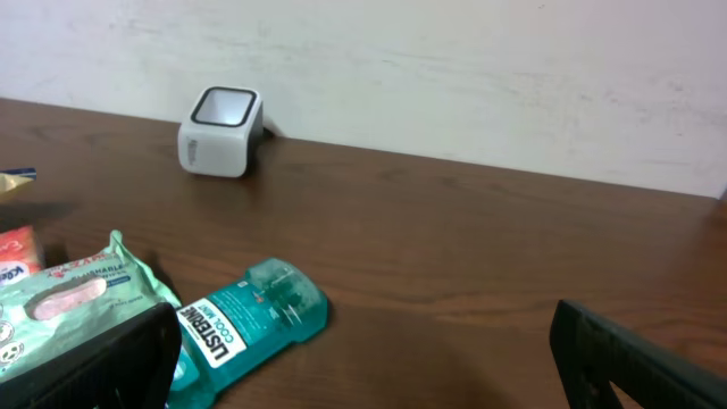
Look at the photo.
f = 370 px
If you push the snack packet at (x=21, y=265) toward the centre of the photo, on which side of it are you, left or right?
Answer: left
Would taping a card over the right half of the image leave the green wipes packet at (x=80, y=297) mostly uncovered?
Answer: yes
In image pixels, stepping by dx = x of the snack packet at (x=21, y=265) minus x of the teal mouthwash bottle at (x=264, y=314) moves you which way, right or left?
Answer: left
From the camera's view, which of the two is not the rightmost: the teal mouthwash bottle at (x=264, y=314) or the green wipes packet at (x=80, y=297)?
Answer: the green wipes packet
